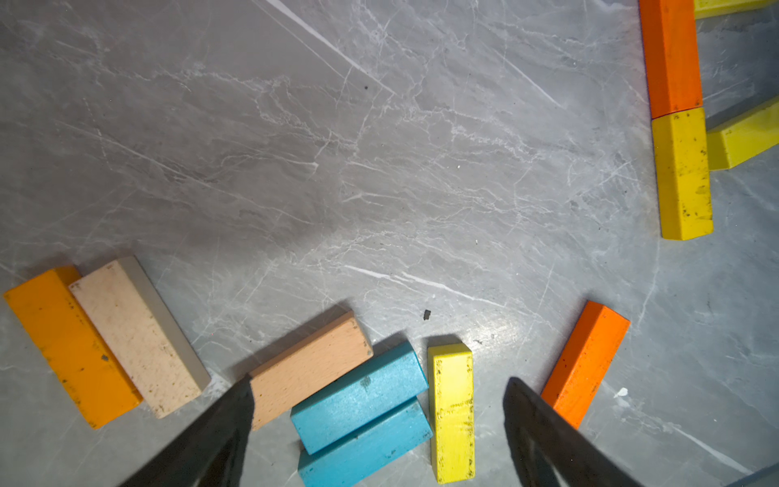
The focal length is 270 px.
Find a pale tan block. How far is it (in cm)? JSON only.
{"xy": [139, 335], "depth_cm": 15.8}
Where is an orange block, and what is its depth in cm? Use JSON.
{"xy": [71, 345], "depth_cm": 15.4}
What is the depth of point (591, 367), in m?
0.207
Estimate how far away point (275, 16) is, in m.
0.171
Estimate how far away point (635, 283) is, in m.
0.223
